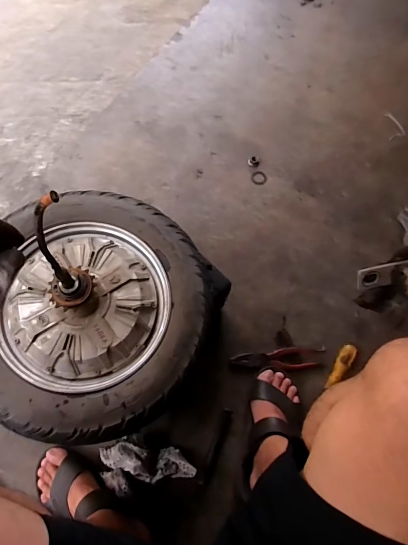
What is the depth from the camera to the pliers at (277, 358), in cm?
72.7
